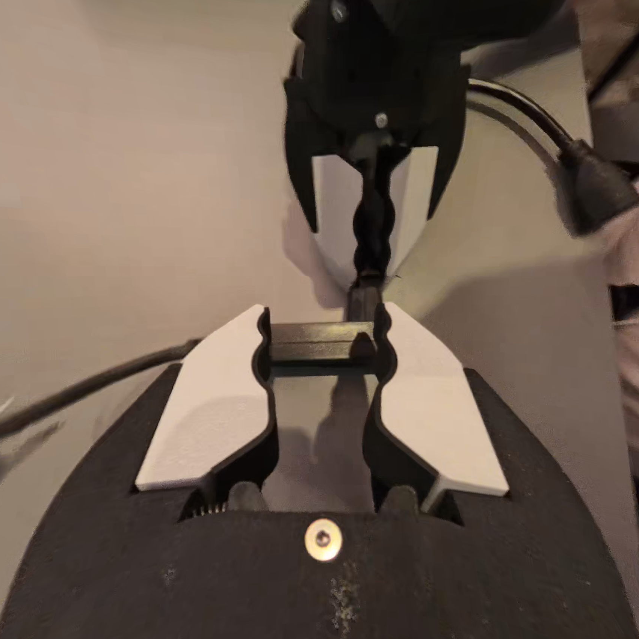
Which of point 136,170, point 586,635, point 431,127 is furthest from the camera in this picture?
point 136,170

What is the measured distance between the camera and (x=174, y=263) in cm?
23.1

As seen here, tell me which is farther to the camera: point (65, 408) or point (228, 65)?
point (228, 65)

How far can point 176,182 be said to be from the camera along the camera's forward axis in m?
0.245

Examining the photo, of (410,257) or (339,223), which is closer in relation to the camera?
(339,223)

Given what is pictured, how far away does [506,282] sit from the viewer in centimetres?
22.4

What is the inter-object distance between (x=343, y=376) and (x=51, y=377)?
203 millimetres

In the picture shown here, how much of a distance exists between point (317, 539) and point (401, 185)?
0.171m

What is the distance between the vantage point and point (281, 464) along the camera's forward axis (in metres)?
0.200

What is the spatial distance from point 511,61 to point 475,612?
14.74 inches

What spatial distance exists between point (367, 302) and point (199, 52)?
0.268m

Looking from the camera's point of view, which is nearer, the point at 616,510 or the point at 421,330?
the point at 421,330

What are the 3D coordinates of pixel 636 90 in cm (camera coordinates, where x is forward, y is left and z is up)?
(106.8, -113.3, 81.3)

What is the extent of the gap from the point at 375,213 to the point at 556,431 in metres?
0.198

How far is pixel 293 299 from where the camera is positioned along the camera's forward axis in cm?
22.4

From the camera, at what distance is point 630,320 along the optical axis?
0.210m

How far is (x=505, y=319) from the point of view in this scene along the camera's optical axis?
218 millimetres

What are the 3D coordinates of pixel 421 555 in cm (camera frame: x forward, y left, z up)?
(4.6, -1.6, -3.7)

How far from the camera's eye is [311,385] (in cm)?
21.1

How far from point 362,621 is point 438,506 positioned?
3.0 centimetres

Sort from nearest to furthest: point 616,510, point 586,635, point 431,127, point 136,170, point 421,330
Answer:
1. point 586,635
2. point 421,330
3. point 431,127
4. point 616,510
5. point 136,170

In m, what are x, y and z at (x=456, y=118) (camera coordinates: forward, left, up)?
(0.155, -0.070, 0.102)

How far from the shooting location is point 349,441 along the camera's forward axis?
0.665 ft
